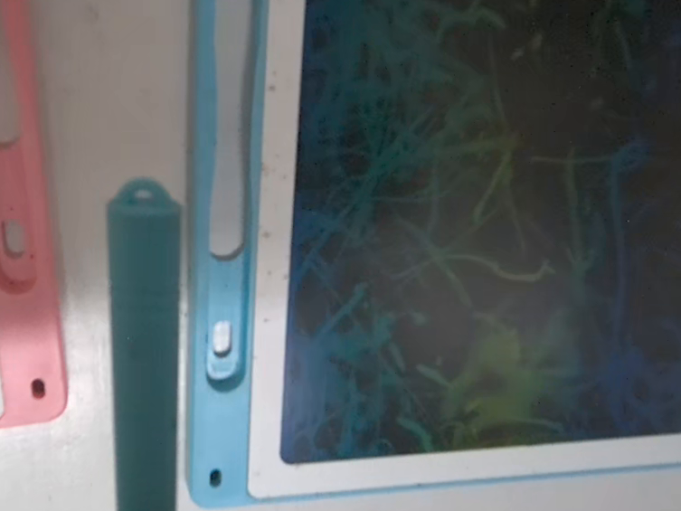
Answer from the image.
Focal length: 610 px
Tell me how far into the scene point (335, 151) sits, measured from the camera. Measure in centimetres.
I'd say 14.9 centimetres.
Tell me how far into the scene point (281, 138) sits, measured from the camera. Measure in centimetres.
Roughly 14.4 centimetres.
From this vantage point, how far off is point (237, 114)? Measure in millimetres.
The depth is 139 millimetres.
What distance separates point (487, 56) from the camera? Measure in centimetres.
The camera is 15.9 centimetres from point (487, 56).
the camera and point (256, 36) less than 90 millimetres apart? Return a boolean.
False
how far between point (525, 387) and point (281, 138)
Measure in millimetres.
My estimate is 97 millimetres.
